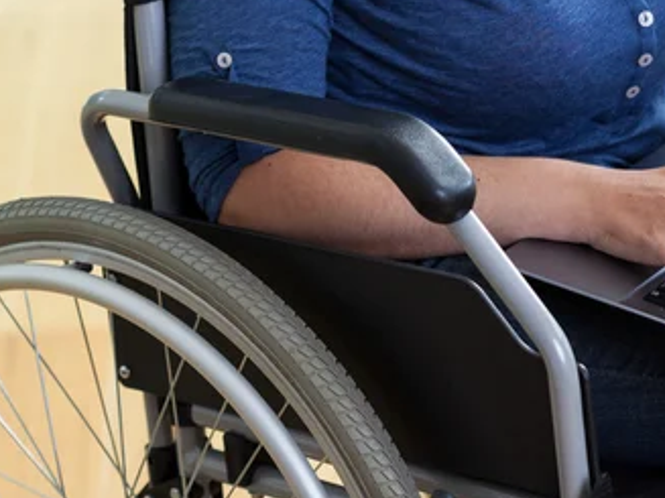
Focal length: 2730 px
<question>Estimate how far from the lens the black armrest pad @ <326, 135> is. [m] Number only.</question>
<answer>1.87</answer>
